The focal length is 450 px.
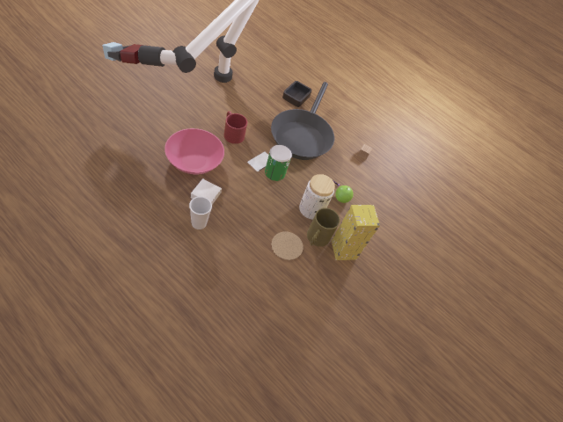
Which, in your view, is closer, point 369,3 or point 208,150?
point 208,150

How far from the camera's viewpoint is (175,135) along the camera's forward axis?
150.8 cm

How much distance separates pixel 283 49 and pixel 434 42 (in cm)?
82.6

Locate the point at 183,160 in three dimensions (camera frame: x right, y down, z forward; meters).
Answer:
(-0.331, -0.171, 1.511)

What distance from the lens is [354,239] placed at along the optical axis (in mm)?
1312

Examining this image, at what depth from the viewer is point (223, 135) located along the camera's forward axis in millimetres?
1616

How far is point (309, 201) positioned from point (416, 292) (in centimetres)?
44.0

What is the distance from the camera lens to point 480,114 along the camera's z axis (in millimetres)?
1999

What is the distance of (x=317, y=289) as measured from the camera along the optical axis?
134.0cm

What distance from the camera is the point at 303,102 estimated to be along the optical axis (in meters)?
1.80

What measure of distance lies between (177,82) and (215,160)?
1.390ft

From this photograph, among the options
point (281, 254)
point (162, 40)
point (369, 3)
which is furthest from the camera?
point (369, 3)

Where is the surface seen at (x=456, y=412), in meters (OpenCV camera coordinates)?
(0.475, 0.547, 1.213)

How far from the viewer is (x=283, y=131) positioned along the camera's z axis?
1685 mm

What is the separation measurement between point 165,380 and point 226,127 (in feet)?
2.79

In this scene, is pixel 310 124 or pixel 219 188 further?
pixel 310 124

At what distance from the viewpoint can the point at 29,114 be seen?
149.6cm

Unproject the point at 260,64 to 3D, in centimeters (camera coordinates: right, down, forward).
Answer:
(-8.7, -61.8, 188.9)

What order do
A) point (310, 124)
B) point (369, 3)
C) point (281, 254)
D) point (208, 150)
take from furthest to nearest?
point (369, 3)
point (310, 124)
point (208, 150)
point (281, 254)

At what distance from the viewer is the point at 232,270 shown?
4.331 ft

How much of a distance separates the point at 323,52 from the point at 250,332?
135.3 cm

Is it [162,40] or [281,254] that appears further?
[162,40]

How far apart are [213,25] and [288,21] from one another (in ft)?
2.57
